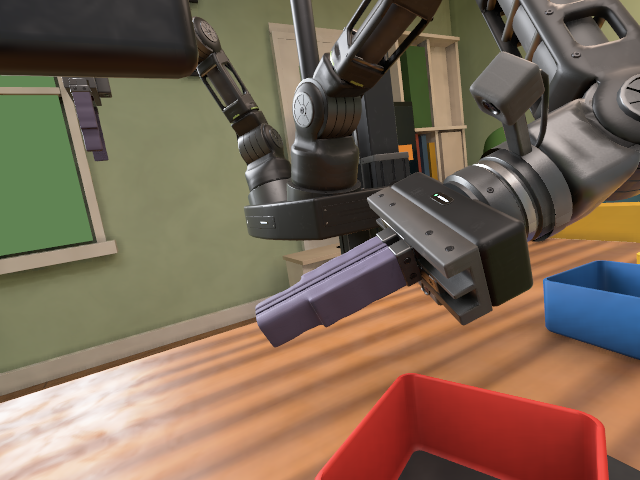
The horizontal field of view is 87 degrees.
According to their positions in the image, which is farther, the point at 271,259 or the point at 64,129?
the point at 271,259

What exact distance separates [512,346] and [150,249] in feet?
8.01

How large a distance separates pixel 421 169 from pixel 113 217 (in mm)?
2591

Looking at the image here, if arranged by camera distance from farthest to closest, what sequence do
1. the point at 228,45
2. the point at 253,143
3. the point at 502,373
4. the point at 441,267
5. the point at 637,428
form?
the point at 228,45 → the point at 253,143 → the point at 502,373 → the point at 637,428 → the point at 441,267

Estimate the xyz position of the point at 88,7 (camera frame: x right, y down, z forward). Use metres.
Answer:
(-0.132, -0.133, 0.193)

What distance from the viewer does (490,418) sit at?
0.17 metres

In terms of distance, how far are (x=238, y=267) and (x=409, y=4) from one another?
2378 mm

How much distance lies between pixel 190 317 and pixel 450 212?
2578 millimetres

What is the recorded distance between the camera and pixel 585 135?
20.2 cm

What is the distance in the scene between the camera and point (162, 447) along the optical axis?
0.772 feet

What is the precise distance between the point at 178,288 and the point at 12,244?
955mm

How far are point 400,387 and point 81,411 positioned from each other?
284 mm

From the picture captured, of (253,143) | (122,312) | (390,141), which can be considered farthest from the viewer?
(122,312)

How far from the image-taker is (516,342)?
0.999ft

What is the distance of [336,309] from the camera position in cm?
21.5

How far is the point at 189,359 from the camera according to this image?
368 mm

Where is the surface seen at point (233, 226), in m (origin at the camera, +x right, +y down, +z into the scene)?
(-0.665, -0.104, 2.600)

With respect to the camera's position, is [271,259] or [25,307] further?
[271,259]

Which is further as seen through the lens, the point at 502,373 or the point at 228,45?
the point at 228,45

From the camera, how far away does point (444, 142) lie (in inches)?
128.83

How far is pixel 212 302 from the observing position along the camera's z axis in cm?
255.8

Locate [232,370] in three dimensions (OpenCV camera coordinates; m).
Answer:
(-0.085, 0.127, 0.330)

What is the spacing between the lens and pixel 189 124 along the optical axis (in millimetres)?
2410
